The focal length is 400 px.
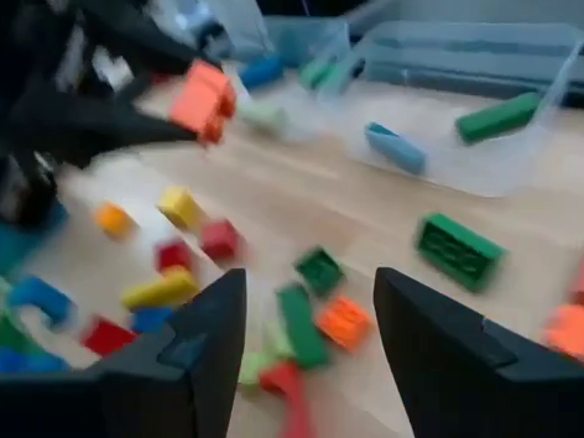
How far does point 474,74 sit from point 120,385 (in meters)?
0.486

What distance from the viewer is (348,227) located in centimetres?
40.2

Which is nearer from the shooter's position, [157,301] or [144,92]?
[157,301]

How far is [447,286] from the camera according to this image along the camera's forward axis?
0.330 meters

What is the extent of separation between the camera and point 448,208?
373 millimetres

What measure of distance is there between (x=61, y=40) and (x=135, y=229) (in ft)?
1.134

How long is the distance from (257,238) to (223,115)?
0.245 meters

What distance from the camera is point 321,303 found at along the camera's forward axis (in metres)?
0.360

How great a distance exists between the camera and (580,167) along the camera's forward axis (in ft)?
1.147

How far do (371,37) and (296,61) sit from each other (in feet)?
0.475

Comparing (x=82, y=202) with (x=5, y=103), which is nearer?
(x=5, y=103)

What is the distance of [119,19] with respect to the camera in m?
0.203

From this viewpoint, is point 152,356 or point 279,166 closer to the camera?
point 152,356

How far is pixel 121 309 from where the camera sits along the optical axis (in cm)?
44.5

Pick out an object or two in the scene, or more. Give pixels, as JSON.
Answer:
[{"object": "clear bin", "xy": [473, 102]}]

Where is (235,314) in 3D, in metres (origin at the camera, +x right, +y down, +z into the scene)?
(-0.012, 0.020, 0.085)

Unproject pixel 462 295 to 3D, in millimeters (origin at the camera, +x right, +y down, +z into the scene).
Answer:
(135, 61, 321)

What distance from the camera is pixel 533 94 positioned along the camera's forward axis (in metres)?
0.387
